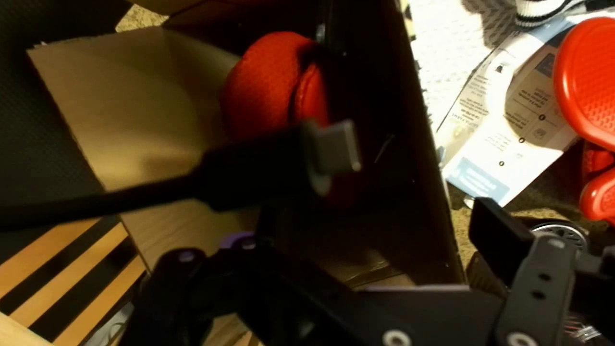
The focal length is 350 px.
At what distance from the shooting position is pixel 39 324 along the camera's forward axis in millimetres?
468

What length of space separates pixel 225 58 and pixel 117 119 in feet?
0.47

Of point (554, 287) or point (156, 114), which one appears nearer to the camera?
point (554, 287)

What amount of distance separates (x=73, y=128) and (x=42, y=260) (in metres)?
0.41

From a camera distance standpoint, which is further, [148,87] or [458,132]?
[458,132]

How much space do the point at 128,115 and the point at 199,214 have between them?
0.09 meters

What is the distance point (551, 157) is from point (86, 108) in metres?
0.42

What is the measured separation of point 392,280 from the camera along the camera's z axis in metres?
0.29

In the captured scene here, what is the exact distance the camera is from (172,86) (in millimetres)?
253

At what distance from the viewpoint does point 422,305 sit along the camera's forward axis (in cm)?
9.1

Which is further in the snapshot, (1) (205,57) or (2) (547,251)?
(1) (205,57)

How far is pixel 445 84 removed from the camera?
417mm

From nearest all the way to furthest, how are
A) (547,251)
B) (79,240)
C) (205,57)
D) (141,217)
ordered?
(547,251)
(141,217)
(205,57)
(79,240)

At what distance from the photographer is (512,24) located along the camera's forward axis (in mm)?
386

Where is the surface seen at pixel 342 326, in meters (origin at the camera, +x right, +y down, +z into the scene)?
(0.007, 0.032, 0.074)

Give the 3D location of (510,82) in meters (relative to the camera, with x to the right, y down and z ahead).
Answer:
(0.211, -0.096, 0.370)

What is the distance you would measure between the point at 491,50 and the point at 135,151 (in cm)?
38.2

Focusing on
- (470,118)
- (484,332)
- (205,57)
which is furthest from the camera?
(470,118)

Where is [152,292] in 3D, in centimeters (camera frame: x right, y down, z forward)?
(-4.1, 3.1, 9.2)

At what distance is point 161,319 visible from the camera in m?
0.08

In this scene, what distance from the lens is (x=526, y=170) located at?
0.39 meters

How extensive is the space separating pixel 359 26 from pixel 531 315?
1.186 feet

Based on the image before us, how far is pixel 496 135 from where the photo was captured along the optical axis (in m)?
0.39
